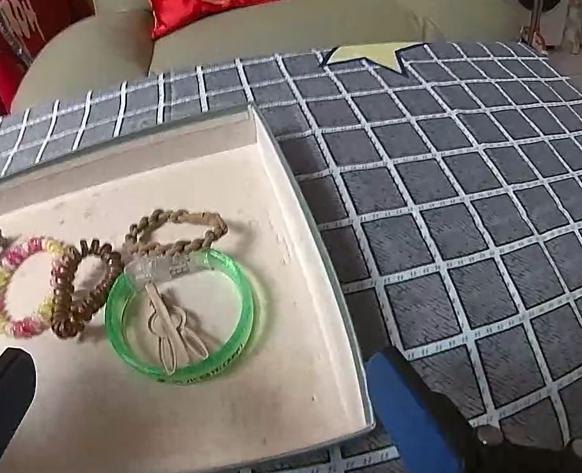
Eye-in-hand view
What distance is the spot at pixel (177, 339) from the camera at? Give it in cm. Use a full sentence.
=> The spot at pixel (177, 339) has a depth from the camera of 17.6 centimeters.
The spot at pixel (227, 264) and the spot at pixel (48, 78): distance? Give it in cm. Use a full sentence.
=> A string stretched from the spot at pixel (227, 264) to the spot at pixel (48, 78) would measure 56.4 centimeters.
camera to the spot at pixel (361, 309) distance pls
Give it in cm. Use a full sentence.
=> Relative to the camera, the spot at pixel (361, 309) sits at a depth of 19.8 centimeters.
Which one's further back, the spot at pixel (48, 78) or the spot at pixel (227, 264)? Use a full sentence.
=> In this photo, of the spot at pixel (48, 78) and the spot at pixel (227, 264), the more distant one is the spot at pixel (48, 78).
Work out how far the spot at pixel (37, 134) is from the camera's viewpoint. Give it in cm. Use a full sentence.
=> The photo places the spot at pixel (37, 134) at a depth of 32.4 centimeters.
